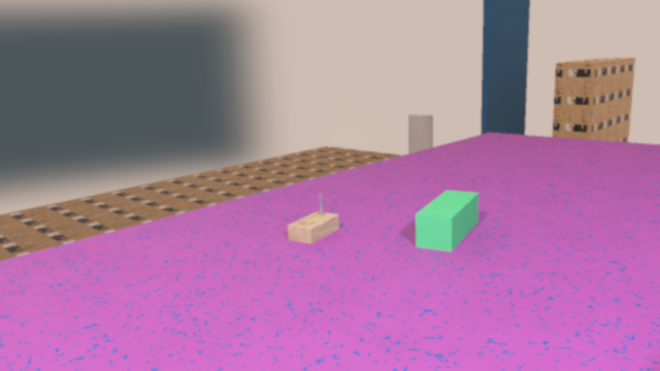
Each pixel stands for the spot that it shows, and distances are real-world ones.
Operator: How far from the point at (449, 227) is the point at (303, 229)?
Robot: Roughly 7.1 inches.
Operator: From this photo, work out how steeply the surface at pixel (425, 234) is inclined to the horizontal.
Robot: Roughly 90°.
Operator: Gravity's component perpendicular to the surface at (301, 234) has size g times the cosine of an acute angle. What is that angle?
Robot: Roughly 90°.
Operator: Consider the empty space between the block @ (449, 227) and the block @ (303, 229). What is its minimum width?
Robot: Roughly 4.7 inches.
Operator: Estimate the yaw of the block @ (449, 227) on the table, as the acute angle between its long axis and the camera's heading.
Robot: Roughly 29°.
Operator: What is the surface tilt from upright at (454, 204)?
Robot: Roughly 90°.
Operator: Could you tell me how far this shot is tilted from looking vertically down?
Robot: Roughly 77°.
